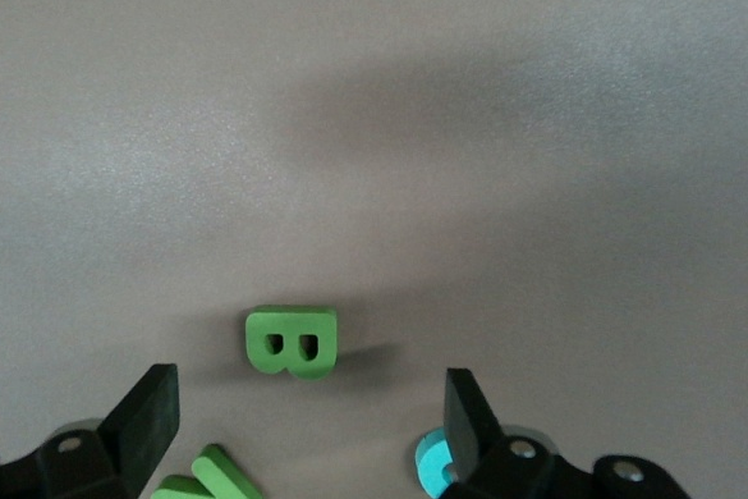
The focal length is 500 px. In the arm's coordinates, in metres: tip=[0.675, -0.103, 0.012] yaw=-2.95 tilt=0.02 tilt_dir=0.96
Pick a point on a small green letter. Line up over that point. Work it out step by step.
Small green letter: pixel (294, 339)
Going straight down, the gripper lands at: (313, 384)
Gap right in the image ≈ -0.006 m
Gap up in the image ≈ 0.016 m
Image right, in the arm's axes = (cos(yaw), sin(yaw)) = (cos(-2.95), sin(-2.95)) = (-0.982, -0.190)
Image up, in the arm's axes = (-sin(yaw), cos(yaw)) = (0.190, -0.982)
Move = gap right * image right + gap up * image up = -0.006 * (-0.982, -0.190) + 0.016 * (0.190, -0.982) = (0.009, -0.015) m
New position = tip + move = (0.675, -0.103) + (0.009, -0.015) = (0.684, -0.118) m
Length of the move = sqrt(0.009^2 + (-0.015)^2) = 0.017 m
Lined up before the move (within 0.02 m)? 0.017 < 0.02, so yes
